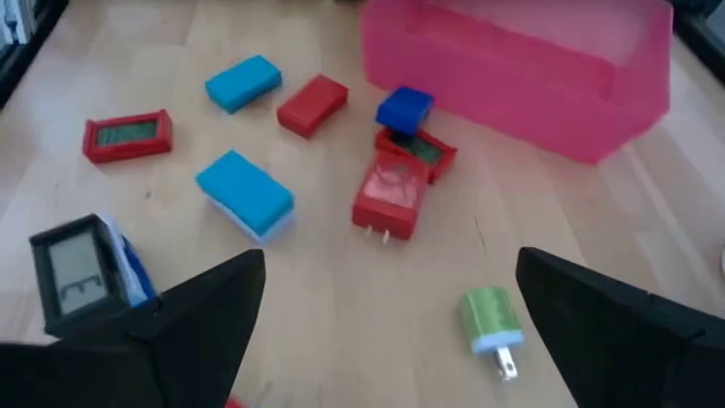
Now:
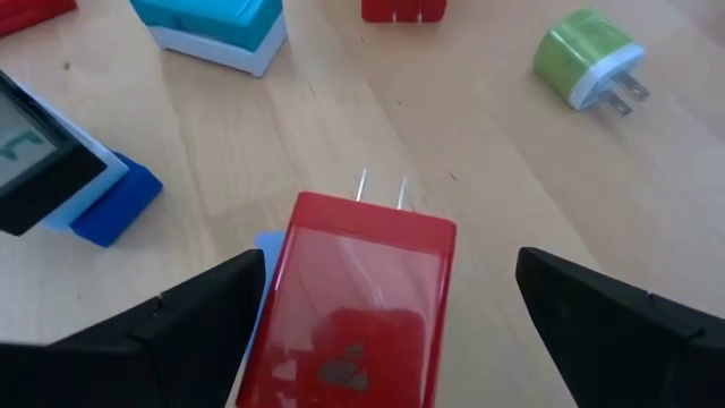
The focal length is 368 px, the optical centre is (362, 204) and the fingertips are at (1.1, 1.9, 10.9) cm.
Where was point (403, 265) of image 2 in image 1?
out of view
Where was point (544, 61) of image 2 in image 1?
[462, 308]
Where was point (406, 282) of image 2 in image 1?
out of view
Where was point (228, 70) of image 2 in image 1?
[243, 235]
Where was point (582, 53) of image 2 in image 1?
[482, 322]
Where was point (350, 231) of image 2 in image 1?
out of view
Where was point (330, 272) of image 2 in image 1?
out of view
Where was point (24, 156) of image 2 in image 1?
[88, 293]
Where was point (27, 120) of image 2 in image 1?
[100, 267]
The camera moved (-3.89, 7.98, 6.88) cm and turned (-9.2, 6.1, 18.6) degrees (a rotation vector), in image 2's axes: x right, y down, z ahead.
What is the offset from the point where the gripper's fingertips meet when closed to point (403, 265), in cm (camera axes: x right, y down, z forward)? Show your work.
In image 1: out of view, so can't triangulate
Depth ≈ 9.1 cm
Right of the camera = (x - centre x) · depth / focal length = (403 - 362) · 9.1 / 368 = 1.0 cm
Down from the camera = (y - centre y) · depth / focal length = (265 - 204) · 9.1 / 368 = 1.5 cm
From the fingertips = (right, down, depth) - fingertips = (1.0, 1.5, 9.1) - (1.1, 1.9, 10.9) = (-0.1, -0.4, -1.8) cm
Would the fingertips close on that exact spot? yes
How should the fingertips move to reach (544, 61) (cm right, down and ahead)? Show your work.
In image 1: (462, 308)
Lens distortion: small
With the camera's turn undone = (462, 308) rotated by (9.2, -6.1, -18.6) degrees = (437, 217)
Disparity in y = 217 - 61 = 156 px
Pixels from centre = 217 - 204 = 13 px
Depth = (focal length · move down - pixels from centre · move ahead) / disparity = (368 · 7.98 - 13 · 6.88) / 156 = (2936.64 - 89.44) / 156 = 2847.2 / 156 = 18.3 cm
Right of the camera = (x - centre x) · depth / focal length = (544 - 362) · 18.3 / 368 = 9.1 cm
Down from the camera = (y - centre y) · depth / focal length = (61 - 204) · 18.3 / 368 = -7.1 cm
From the fingertips = (right, down, depth) - fingertips = (9.1, -7.1, 18.3) - (1.1, 1.9, 10.9) = (8.0, -9.0, 7.4) cm
Would the fingertips close on that exact spot? no
